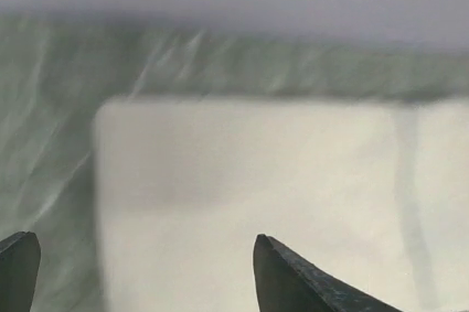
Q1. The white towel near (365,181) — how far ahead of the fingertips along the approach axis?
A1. 14.1 centimeters.

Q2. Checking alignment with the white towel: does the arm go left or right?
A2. Right.

